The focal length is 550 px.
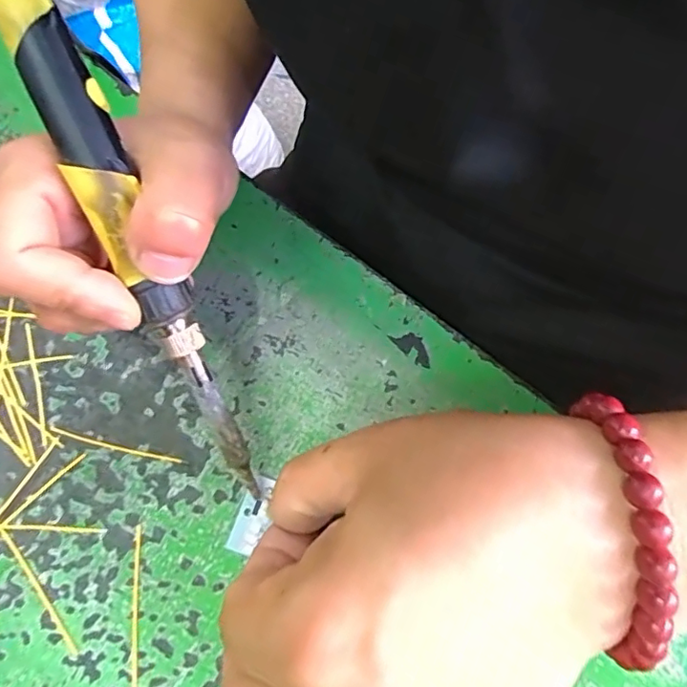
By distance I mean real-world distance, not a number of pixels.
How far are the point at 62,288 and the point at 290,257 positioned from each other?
106 mm

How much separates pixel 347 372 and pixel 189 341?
0.220ft

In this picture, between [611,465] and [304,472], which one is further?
[304,472]

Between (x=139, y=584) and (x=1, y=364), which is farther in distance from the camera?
(x=1, y=364)

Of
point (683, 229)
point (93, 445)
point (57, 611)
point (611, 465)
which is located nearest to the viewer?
point (611, 465)

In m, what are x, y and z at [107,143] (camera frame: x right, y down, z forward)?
(-0.072, -0.062, 0.162)

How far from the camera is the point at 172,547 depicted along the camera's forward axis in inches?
7.92

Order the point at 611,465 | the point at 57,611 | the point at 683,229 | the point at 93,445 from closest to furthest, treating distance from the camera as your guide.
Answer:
the point at 611,465
the point at 683,229
the point at 57,611
the point at 93,445

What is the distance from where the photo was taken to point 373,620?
12.3 centimetres

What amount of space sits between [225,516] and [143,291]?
0.280 ft

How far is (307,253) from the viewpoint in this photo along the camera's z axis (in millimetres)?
247

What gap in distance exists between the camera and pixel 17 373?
0.228 m

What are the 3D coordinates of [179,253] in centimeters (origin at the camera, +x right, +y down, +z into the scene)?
(-4.8, -2.7, 16.0)

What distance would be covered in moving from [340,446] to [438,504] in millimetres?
43

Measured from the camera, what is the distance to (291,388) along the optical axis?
0.726 feet

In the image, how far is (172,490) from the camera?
209 millimetres

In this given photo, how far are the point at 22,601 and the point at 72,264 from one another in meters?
0.114

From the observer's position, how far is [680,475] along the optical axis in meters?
0.130

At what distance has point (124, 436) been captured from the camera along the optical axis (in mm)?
218

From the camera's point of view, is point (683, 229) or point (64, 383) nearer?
point (683, 229)

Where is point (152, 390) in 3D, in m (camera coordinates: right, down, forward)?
(-0.075, 0.017, 0.225)

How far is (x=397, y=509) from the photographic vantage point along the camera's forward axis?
13.6 centimetres

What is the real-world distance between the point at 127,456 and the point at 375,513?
11.6 centimetres
